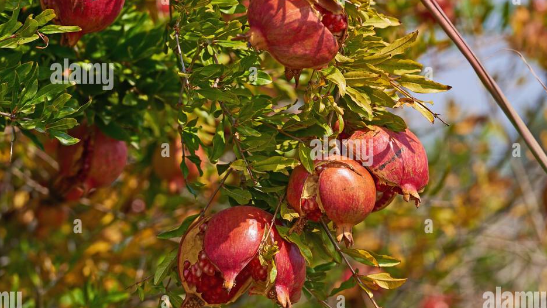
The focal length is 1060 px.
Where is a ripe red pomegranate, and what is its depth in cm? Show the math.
Position in the image: (236, 260)
Edges: (178, 260), (304, 263)
Size in pixels = sqrt((304 - 178)^2 + (263 - 260)^2) = 126 px
True size ≈ 11.5 cm
Distance from the camera = focal length * true size / size in pixels = 1060 * 11.5 / 126 = 96.7 cm
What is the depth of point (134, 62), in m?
1.216
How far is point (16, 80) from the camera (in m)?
1.021
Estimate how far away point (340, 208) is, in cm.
93.8
